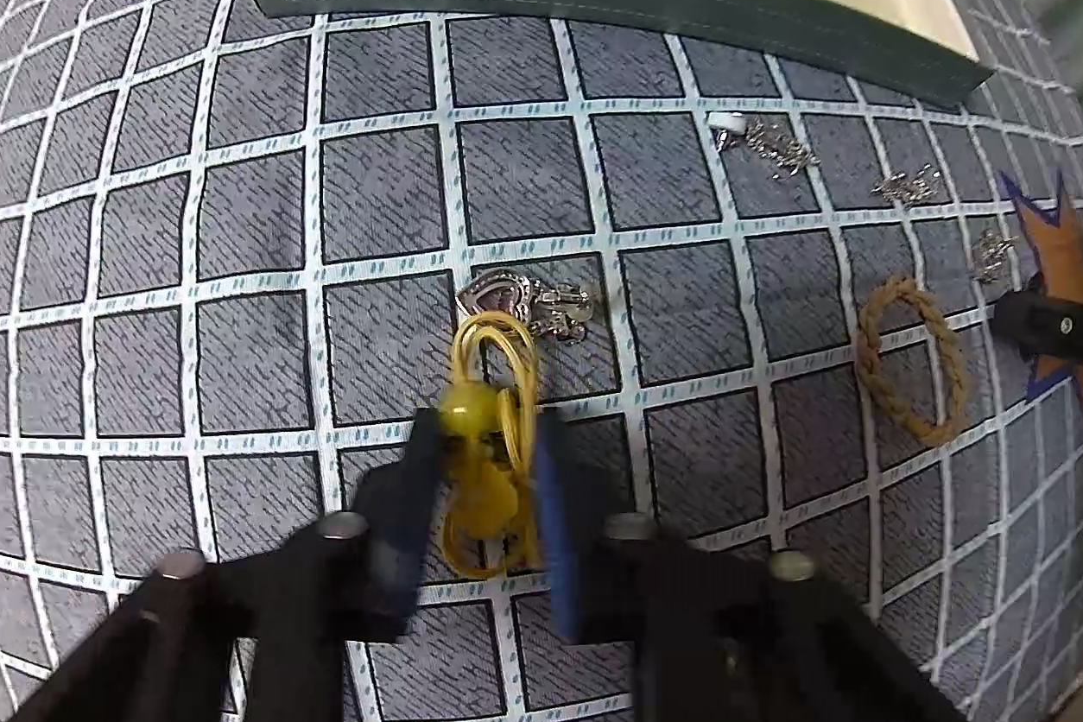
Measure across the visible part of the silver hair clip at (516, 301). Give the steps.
Physical size: about 3.2 cm
Edges: (462, 289), (591, 318)
Size in pixels = sqrt((591 - 462)^2 + (318 - 289)^2) = 132 px
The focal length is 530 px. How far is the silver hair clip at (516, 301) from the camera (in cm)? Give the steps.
Distance from the camera = focal length * physical size / size in pixels = 530 * 3.2 / 132 = 12.8 cm
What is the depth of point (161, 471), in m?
0.12
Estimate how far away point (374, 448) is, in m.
0.12
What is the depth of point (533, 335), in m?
0.13
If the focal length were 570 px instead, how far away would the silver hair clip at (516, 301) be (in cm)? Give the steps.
Distance from the camera = focal length * physical size / size in pixels = 570 * 3.2 / 132 = 13.8 cm
